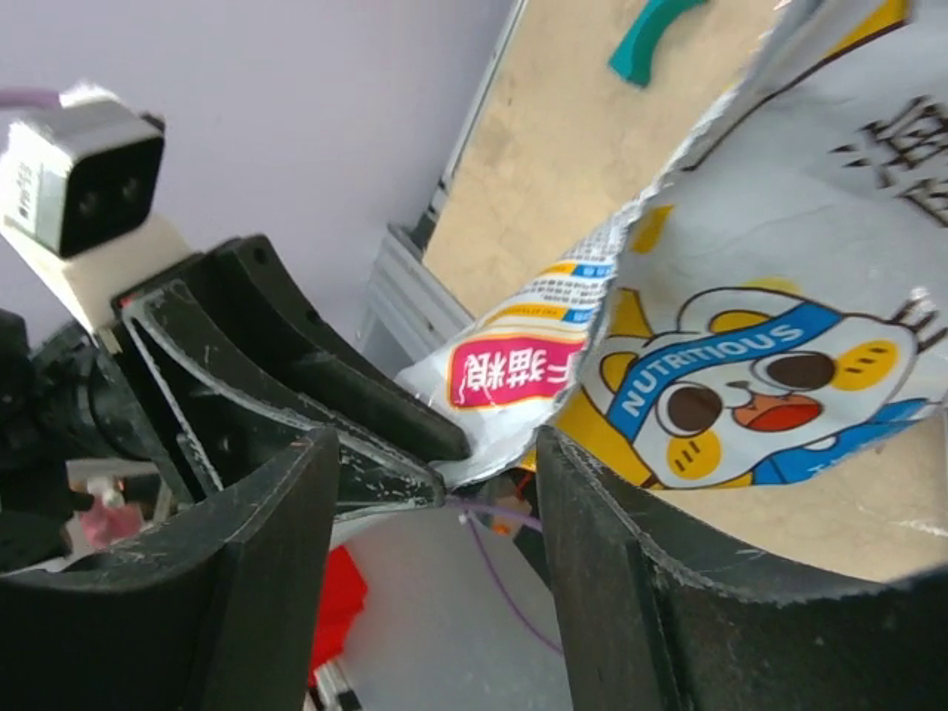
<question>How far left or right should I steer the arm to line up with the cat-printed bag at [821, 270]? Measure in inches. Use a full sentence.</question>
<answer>I need to move sideways to line up with the cat-printed bag, and the move is 4.5 in to the right.</answer>
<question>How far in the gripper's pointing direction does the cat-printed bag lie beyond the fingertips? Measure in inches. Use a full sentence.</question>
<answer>The cat-printed bag lies ahead of the gripper tips, along the gripper axis, by 2.6 in.</answer>
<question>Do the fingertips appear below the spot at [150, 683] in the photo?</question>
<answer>No.</answer>
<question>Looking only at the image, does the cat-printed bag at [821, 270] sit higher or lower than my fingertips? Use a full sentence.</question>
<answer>The cat-printed bag at [821, 270] is higher in the image.</answer>
